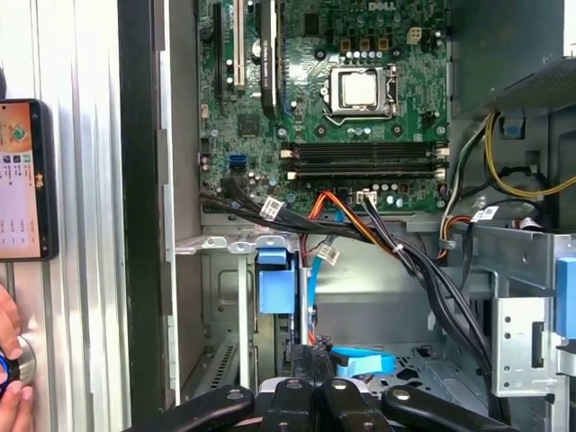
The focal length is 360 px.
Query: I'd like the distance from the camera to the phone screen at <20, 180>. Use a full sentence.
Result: The z-distance from the camera to the phone screen at <20, 180> is 36.2 centimeters.
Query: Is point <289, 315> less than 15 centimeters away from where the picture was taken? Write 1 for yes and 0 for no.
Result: 0
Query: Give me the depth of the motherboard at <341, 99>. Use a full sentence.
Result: The estimated depth of the motherboard at <341, 99> from the camera is 34.6 centimeters.
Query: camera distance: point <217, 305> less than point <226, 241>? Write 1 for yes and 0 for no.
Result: 0
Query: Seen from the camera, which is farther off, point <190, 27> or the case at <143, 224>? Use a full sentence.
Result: As for point <190, 27> and the case at <143, 224>, the farther away is point <190, 27>.
